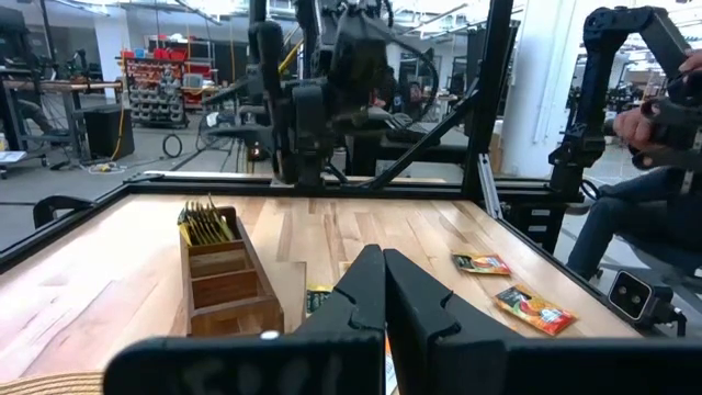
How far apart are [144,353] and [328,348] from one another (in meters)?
0.019

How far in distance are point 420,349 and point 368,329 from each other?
0.51 inches

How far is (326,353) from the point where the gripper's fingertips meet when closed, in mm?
75

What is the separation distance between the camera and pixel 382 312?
0.068 metres

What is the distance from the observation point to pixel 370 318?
0.064m

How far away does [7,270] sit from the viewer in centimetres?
44.7

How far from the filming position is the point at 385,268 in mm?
89

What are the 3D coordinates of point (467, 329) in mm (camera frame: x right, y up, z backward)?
(19, -22, -60)

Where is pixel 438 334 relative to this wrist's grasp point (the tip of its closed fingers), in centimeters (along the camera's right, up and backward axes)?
(0.4, -0.4, 5.0)

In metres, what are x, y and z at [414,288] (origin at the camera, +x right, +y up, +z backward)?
(0.013, -0.019, -0.078)

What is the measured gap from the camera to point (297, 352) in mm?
36

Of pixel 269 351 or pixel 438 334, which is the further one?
pixel 438 334

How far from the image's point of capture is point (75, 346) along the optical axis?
34.5 centimetres

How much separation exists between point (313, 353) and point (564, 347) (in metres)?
0.026

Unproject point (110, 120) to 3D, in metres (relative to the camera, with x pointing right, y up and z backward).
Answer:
(-2.559, 0.843, -3.690)

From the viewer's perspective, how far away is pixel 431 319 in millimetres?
65

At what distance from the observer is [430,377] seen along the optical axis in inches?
2.42

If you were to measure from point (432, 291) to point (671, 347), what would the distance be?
42mm

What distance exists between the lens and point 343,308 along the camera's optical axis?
67 mm
